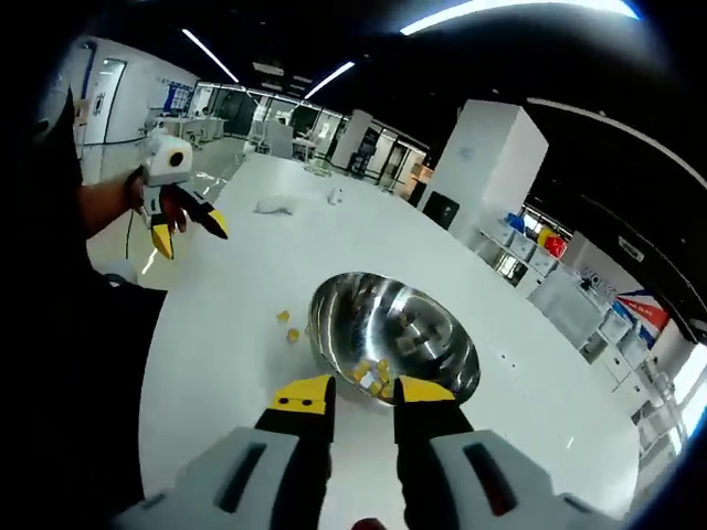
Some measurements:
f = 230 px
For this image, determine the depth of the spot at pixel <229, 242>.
405 millimeters
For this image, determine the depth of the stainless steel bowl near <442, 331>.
270 millimeters
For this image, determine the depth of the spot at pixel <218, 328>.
241 millimeters
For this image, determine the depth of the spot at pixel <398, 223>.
1023 millimeters
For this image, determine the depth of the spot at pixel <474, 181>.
2655 millimeters
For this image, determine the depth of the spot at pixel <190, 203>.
271 millimeters
